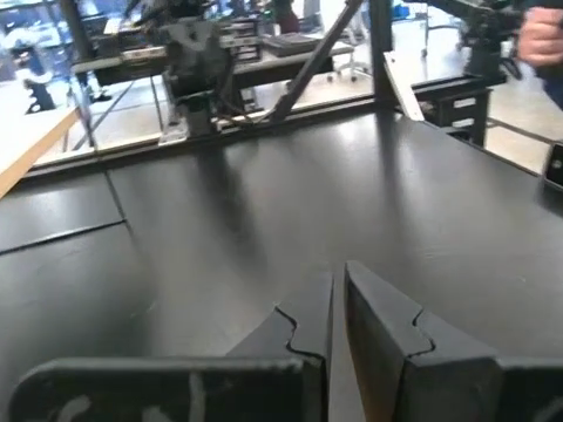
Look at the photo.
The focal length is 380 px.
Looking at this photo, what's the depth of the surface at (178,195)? Somewhere near 54.0 centimeters.
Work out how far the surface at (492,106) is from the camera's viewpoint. Estimated at 312.6 centimeters.
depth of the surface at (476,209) The camera is 37.9 centimeters from the surface at (476,209).
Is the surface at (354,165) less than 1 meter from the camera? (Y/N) Y.
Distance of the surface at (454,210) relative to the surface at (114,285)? That's roughly 34.9 centimeters.
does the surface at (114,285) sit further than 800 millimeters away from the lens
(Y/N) N.
